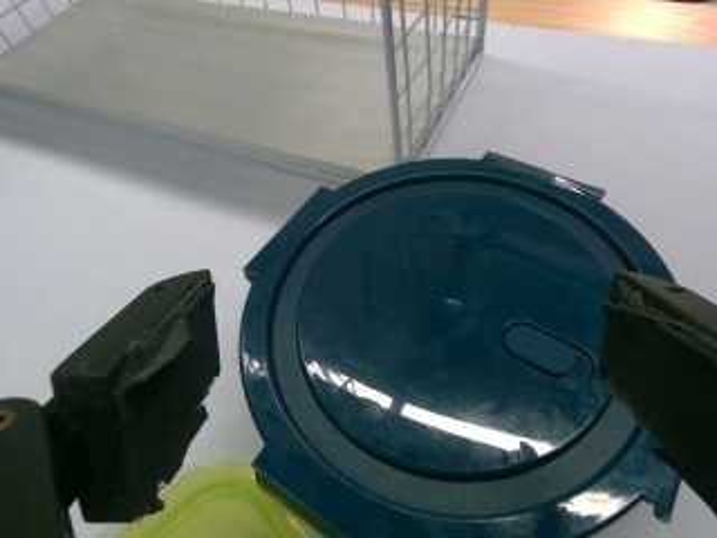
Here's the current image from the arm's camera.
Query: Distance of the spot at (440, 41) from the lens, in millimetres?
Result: It's about 354mm away.
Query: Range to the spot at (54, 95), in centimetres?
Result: Roughly 38.1cm.
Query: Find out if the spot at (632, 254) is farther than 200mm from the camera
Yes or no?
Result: No.
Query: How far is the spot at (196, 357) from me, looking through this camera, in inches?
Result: It's about 3.3in away.
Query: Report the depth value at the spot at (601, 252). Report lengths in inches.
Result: 6.7in, roughly.
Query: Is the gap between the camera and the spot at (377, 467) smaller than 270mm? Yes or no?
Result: Yes.
